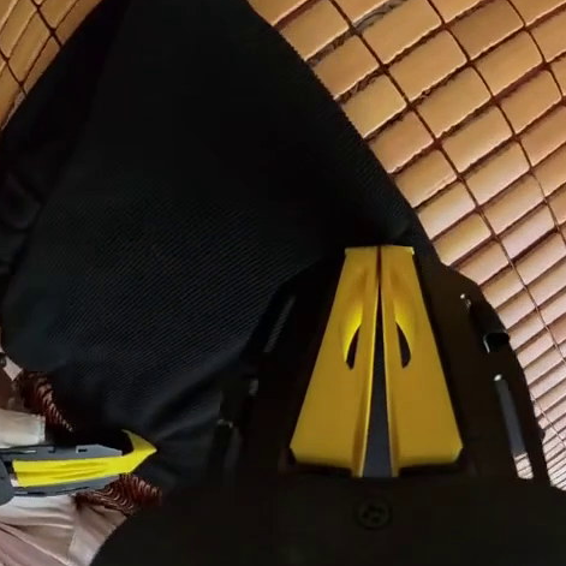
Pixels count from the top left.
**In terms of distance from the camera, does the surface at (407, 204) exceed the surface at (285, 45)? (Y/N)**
Y.

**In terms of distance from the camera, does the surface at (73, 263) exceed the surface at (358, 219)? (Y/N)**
Y.

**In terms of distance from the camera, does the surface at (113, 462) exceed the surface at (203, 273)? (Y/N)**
Y.

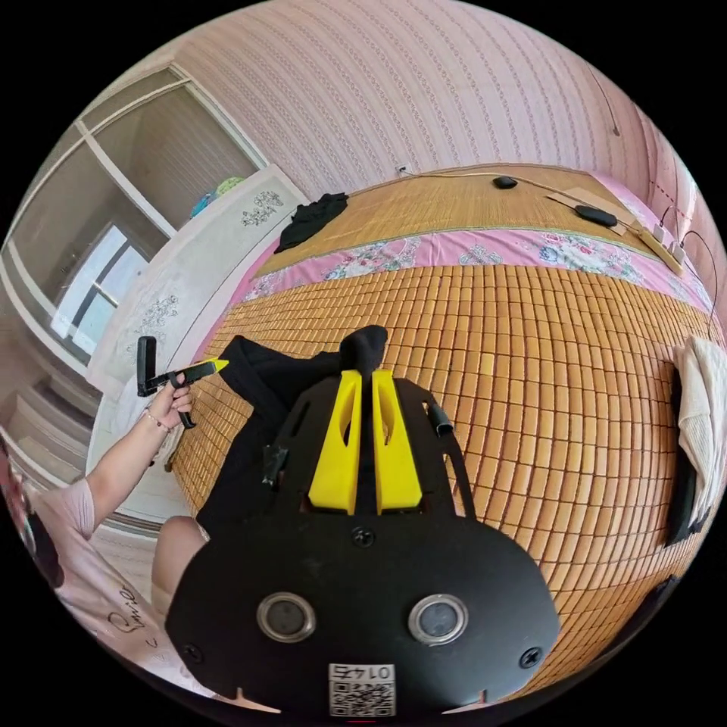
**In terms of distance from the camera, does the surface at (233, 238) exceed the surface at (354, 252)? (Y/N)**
Y.

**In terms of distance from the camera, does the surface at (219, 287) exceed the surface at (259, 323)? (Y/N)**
Y.

